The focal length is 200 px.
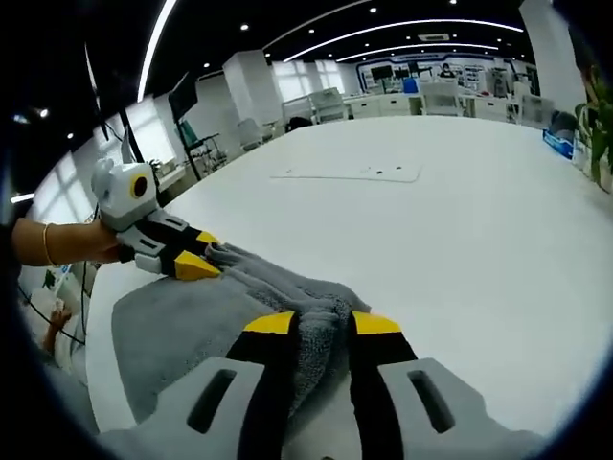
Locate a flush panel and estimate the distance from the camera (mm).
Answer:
(349, 174), 328 mm

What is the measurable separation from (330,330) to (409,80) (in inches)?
136.22

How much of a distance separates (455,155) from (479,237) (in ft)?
0.737

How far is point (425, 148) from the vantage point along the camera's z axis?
0.353 m

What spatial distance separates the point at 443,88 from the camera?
1.625 meters

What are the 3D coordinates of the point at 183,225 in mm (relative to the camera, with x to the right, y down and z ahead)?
(-163, 3, 209)

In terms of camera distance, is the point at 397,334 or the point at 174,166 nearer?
the point at 397,334

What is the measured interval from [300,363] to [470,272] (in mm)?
140

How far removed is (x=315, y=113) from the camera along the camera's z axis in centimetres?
257.6

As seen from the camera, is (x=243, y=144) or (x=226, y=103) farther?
(x=226, y=103)

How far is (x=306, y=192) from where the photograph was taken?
0.316 metres

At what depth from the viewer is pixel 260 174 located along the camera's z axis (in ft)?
1.558

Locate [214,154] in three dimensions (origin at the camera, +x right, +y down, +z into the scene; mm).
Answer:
(-1275, -845, 2177)

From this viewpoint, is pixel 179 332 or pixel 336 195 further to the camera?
pixel 336 195

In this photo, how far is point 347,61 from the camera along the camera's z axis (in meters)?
5.253

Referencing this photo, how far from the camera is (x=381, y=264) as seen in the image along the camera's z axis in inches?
6.37

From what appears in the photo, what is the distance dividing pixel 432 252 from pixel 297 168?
1.126 feet

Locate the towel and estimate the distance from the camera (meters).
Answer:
(171, 326), 0.122 meters

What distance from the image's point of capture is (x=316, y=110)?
2.545 meters
